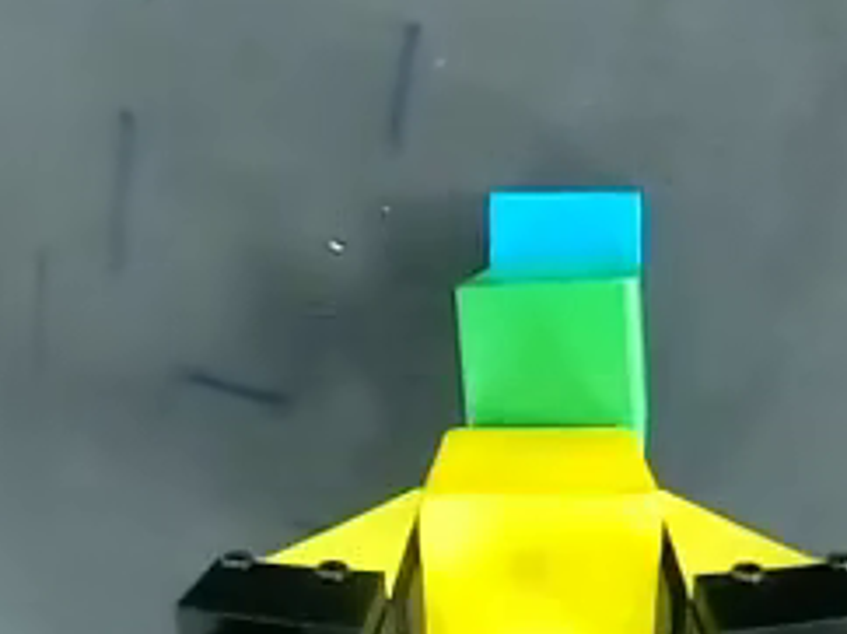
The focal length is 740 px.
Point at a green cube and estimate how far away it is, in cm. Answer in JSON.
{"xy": [547, 348], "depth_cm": 11.9}
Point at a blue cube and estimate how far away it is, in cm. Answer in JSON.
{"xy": [547, 232], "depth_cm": 14.5}
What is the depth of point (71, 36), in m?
0.19
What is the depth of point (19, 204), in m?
0.20
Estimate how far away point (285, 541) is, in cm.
18.9
